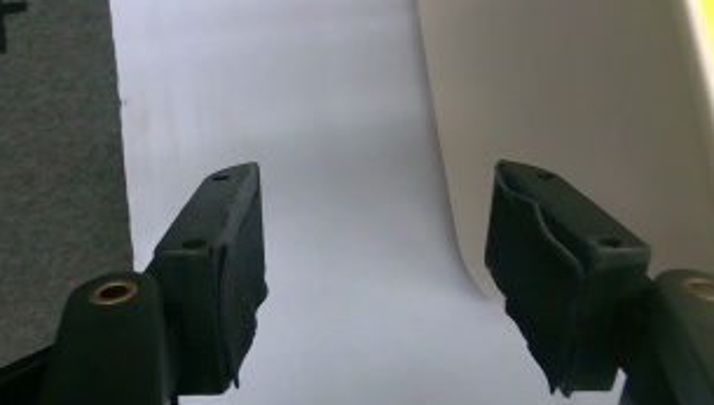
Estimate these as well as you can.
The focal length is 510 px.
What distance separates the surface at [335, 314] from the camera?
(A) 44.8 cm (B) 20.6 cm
(B) 20.6 cm

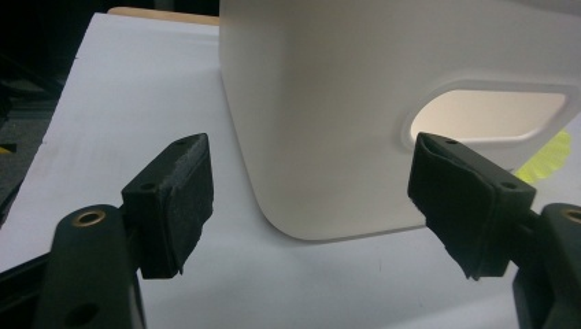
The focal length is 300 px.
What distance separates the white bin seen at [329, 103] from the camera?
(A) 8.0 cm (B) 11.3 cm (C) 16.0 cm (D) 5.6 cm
(B) 11.3 cm

